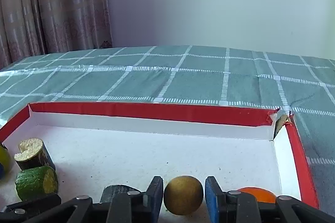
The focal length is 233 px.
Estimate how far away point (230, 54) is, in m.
0.495
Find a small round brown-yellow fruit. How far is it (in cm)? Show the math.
Pixel: (183, 195)
Edges: (183, 175), (183, 216)
Span in the image = 216 - 175 = 41 px
Actual span ≈ 2.5 cm
Distance from the camera = focal length · actual span / span in the image = 233 · 2.5 / 41 = 14.2 cm
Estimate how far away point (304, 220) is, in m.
0.074
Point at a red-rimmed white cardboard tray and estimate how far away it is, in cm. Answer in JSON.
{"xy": [155, 108], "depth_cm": 24.4}
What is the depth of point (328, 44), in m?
0.785
